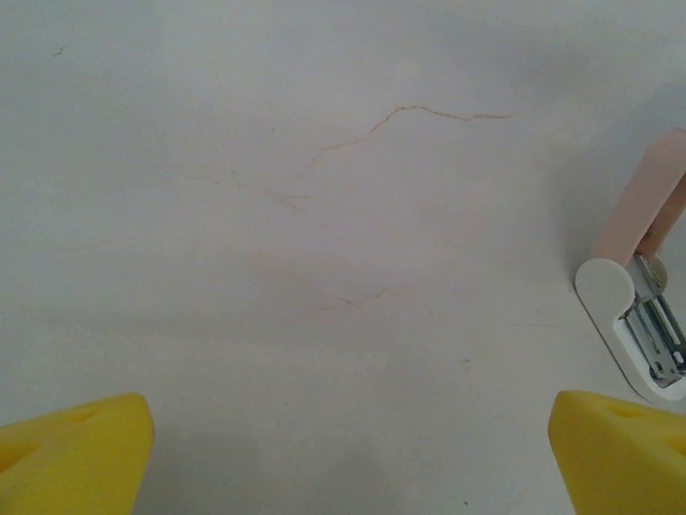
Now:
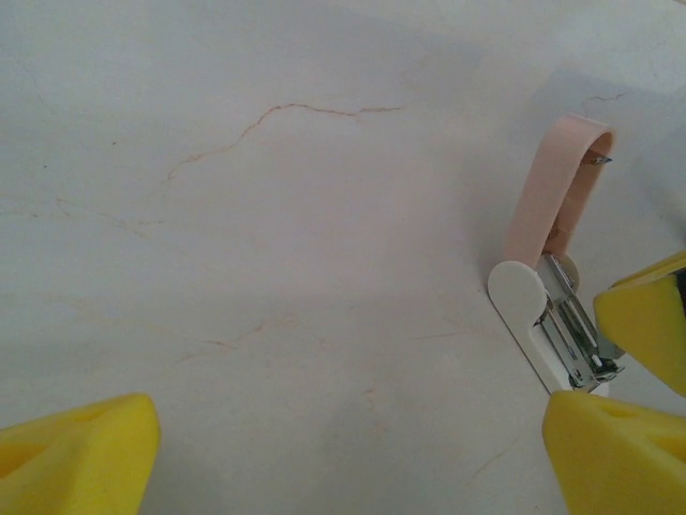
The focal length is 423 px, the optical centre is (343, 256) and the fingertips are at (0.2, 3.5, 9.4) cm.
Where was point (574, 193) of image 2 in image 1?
[672, 200]
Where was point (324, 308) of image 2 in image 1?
[433, 285]
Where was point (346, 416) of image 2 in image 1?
[446, 379]
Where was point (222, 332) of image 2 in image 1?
[351, 293]
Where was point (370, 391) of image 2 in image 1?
[467, 360]
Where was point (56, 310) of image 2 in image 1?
[231, 258]
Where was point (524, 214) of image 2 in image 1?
[621, 216]
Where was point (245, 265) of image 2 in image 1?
[371, 241]
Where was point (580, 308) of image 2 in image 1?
[666, 307]
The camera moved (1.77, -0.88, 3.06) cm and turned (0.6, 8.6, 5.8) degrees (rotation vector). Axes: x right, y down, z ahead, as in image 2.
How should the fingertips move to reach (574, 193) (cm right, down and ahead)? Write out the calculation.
Same point in image 1: (672, 200)
Lens distortion: small
Without the rotation = (672, 200) rotated by (-0.6, -8.6, -5.8) degrees = (574, 183)
Disparity in y = 183 - 193 = -10 px
Pixels from centre = 183 - 256 = -73 px
Depth = (focal length * move down - pixels from centre * move ahead) / disparity = (423 * (-0.88) - (-73) * 3.06) / (-10) = (-372.24 - (-223.38)) / (-10) = -148.86 / (-10) = 14.9 cm
Right of the camera = (x - centre x) * depth / focal length = (574 - 343) * 14.9 / 423 = 8.1 cm
Down from the camera = (y - centre y) * depth / focal length = (193 - 256) * 14.9 / 423 = -2.2 cm
Offset = (right, down, depth) - fingertips = (8.1, -2.2, 14.9) - (0.2, 3.5, 9.4) = (7.9, -5.7, 5.5) cm
Is that point where the fingertips would close? no
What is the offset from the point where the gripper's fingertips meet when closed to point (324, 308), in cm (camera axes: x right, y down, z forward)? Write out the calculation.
Same point in image 1: (433, 285)
Lens distortion: small
Without the rotation = (433, 285) rotated by (-0.6, -8.6, -5.8) degrees = (371, 283)
Disparity in x = 371 - 324 = 47 px
Pixels from centre = 371 - 343 = 28 px
Depth = (focal length * move right - pixels from centre * move ahead) / disparity = (423 * 1.77 - 28 * 3.06) / 47 = (748.71 - 85.68) / 47 = 663.03 / 47 = 14.1 cm
Right of the camera = (x - centre x) * depth / focal length = (324 - 343) * 14.1 / 423 = -0.6 cm
Down from the camera = (y - centre y) * depth / focal length = (308 - 256) * 14.1 / 423 = 1.7 cm
Offset = (right, down, depth) - fingertips = (-0.6, 1.7, 14.1) - (0.2, 3.5, 9.4) = (-0.8, -1.8, 4.7) cm
Is that point where the fingertips would close? no
